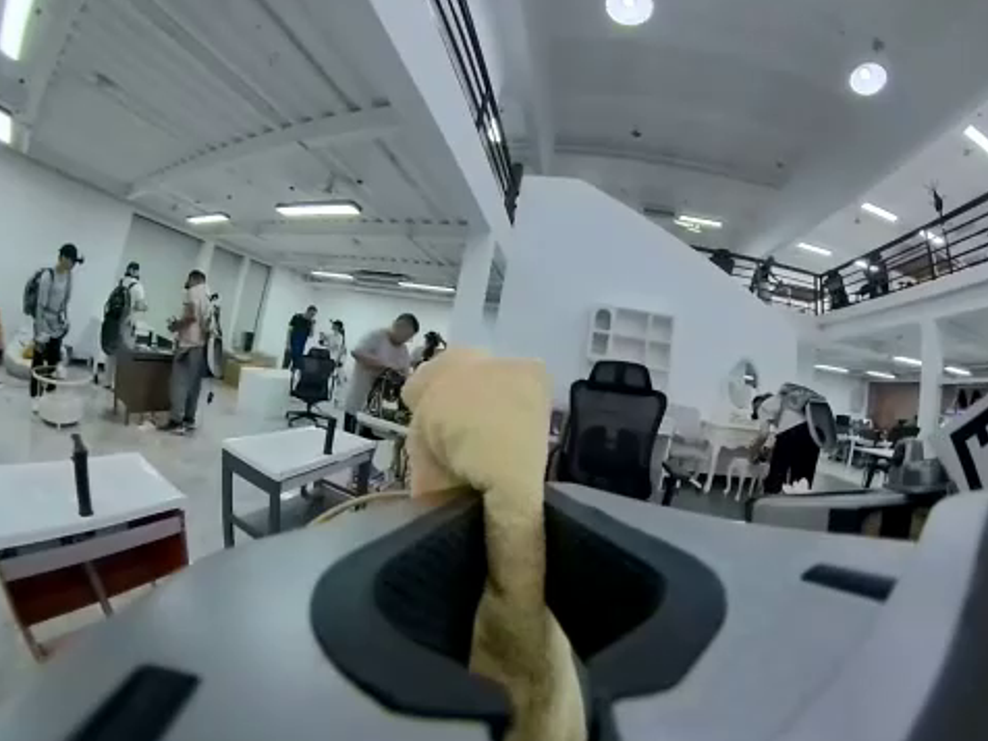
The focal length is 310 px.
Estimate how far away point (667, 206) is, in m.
7.689
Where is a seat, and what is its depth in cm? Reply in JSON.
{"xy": [611, 430], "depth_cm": 157.7}
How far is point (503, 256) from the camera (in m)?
3.941
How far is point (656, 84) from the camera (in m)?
4.234
